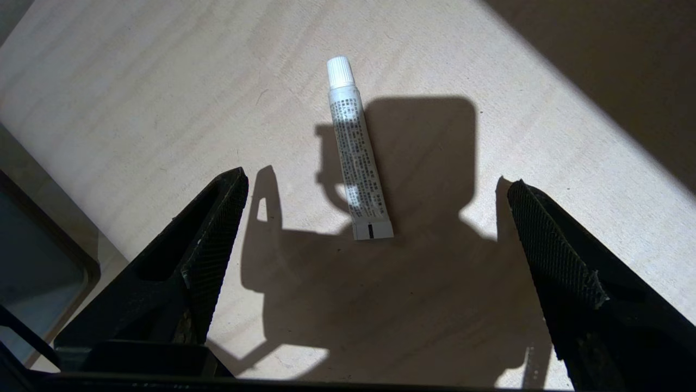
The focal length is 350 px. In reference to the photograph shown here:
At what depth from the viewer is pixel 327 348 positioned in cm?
15.5

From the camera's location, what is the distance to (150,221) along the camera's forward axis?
167 mm

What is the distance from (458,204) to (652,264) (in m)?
0.077

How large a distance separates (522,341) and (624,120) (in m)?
0.096

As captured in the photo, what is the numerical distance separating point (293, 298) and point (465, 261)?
0.076 m

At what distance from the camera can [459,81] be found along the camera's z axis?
0.142 meters

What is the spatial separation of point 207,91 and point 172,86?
0.017m

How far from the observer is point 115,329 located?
0.061 metres

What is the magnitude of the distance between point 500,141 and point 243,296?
0.428 ft

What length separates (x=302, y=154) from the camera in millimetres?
153

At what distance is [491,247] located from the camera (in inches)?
5.63

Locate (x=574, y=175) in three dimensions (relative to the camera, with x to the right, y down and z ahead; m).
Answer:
(0.089, -0.009, 0.137)

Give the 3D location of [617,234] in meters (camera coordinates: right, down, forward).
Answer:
(0.105, 0.015, 0.135)

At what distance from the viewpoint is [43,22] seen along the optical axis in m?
0.168

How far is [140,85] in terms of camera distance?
0.162 metres

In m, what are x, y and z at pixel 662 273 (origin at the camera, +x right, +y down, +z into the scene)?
(0.121, 0.029, 0.133)

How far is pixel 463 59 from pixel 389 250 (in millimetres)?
84

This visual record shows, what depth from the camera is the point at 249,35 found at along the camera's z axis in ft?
0.526
